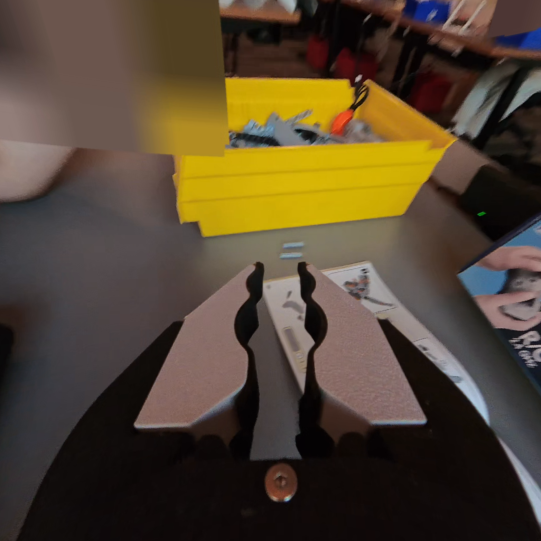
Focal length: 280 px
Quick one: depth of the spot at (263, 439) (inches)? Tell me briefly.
Approximately 7 in.
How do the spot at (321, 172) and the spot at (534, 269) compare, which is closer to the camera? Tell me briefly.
Should be the spot at (534, 269).
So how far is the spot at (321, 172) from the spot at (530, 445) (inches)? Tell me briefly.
11 in
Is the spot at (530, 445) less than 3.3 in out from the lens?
no
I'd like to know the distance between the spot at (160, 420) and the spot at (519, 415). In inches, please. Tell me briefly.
I get 10 in.
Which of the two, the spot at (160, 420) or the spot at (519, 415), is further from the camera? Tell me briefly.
The spot at (519, 415) is deeper.
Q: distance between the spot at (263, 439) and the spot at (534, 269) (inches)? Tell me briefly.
I get 10 in.
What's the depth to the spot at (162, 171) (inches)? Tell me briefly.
Somewhere near 17 in.
